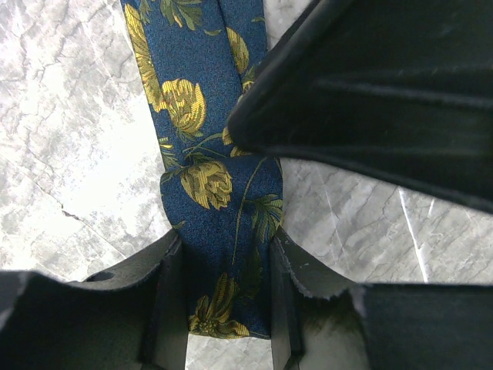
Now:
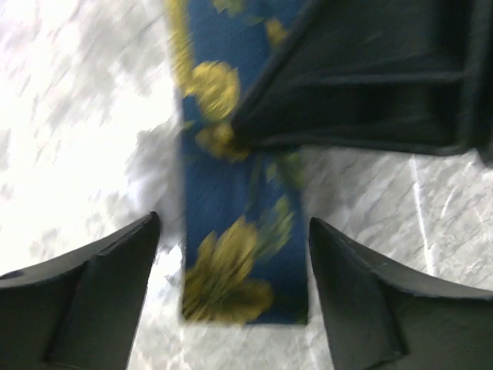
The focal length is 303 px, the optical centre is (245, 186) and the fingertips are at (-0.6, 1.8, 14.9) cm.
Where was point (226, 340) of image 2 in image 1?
[228, 349]
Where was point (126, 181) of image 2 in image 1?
[119, 204]
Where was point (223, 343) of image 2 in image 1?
[225, 352]
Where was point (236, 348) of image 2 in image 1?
[238, 356]
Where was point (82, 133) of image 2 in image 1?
[74, 163]
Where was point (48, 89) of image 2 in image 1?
[39, 124]
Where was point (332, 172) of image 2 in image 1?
[316, 180]
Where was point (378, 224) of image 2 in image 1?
[366, 228]
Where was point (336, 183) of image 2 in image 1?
[320, 191]
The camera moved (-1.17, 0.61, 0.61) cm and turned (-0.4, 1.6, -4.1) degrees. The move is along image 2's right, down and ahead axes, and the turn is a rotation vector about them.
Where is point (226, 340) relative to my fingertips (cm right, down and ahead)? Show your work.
Same point in image 1: (228, 349)
Lens distortion: small
Without the rotation = (228, 349) rotated by (0.4, -1.6, 4.1) degrees = (208, 345)
Disparity in x = 208 - 226 = -18 px
Pixels from centre = 208 - 245 = -37 px
Depth = (focal length · move right - pixels from centre · move ahead) / disparity = (303 · (-1.17) - (-37) · 0.61) / (-18) = (-354.51 - (-22.57)) / (-18) = -331.94 / (-18) = 18.4 cm
Right of the camera = (x - centre x) · depth / focal length = (226 - 245) · 18.4 / 303 = -1.2 cm
Down from the camera = (y - centre y) · depth / focal length = (340 - 186) · 18.4 / 303 = 9.4 cm
From the fingertips = (right, down, depth) - fingertips = (-1.2, 9.4, 18.4) - (-0.6, 1.8, 14.9) = (-0.6, 7.6, 3.5) cm
Between the fingers? no
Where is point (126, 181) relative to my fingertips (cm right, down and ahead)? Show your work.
Same point in image 1: (119, 204)
Lens distortion: small
Without the rotation = (119, 204) rotated by (0.4, -1.6, 4.1) degrees = (108, 193)
Disparity in x = 108 - 126 = -18 px
Pixels from centre = 108 - 245 = -137 px
Depth = (focal length · move right - pixels from centre · move ahead) / disparity = (303 · (-1.17) - (-137) · 0.61) / (-18) = (-354.51 - (-83.57)) / (-18) = -270.94 / (-18) = 15.1 cm
Right of the camera = (x - centre x) · depth / focal length = (126 - 245) · 15.1 / 303 = -5.9 cm
Down from the camera = (y - centre y) · depth / focal length = (181 - 186) · 15.1 / 303 = -0.2 cm
From the fingertips = (right, down, depth) - fingertips = (-5.9, -0.2, 15.1) - (-0.6, 1.8, 14.9) = (-5.3, -2.0, 0.2) cm
Between the fingers? no
